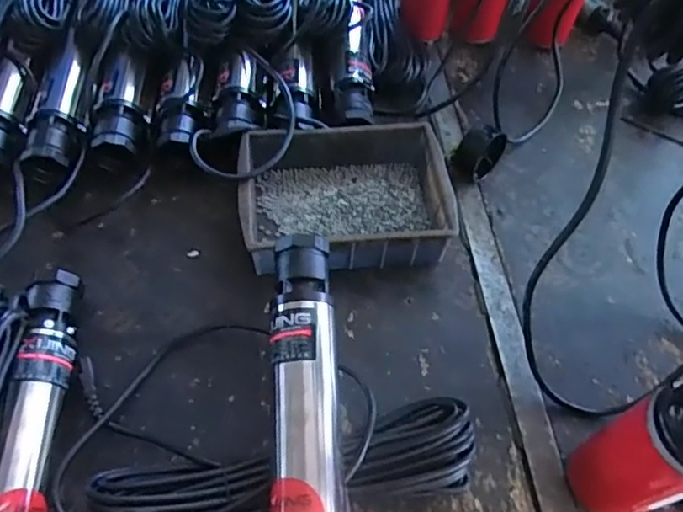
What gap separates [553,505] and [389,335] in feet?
0.778

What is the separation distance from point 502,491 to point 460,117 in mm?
525

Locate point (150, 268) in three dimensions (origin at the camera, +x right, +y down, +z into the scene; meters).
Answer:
(-0.233, 0.015, 0.708)

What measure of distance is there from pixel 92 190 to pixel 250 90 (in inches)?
9.75

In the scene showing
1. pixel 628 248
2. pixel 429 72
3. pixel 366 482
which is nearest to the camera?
pixel 366 482

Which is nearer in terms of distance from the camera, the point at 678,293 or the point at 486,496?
the point at 486,496

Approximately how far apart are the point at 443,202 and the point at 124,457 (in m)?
0.445

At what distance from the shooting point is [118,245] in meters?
0.720

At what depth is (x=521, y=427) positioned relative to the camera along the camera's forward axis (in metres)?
0.609

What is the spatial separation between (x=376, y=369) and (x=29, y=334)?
0.358 meters

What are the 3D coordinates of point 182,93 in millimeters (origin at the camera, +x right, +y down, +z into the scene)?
(-217, -221, 792)

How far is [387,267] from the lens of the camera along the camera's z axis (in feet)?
2.312

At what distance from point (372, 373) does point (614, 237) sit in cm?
38.6

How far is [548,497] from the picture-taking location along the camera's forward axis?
0.575 metres

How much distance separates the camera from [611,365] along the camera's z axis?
0.662 m

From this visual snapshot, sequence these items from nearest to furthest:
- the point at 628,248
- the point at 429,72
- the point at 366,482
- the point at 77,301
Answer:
the point at 366,482 < the point at 77,301 < the point at 628,248 < the point at 429,72

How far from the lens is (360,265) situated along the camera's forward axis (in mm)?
694

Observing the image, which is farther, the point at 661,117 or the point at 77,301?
the point at 661,117

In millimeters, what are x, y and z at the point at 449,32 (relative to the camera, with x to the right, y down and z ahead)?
(184, -380, 989)

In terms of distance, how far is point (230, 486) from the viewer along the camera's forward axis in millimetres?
524

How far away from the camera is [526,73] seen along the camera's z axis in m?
0.935

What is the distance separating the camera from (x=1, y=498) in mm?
482

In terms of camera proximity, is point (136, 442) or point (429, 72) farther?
point (429, 72)
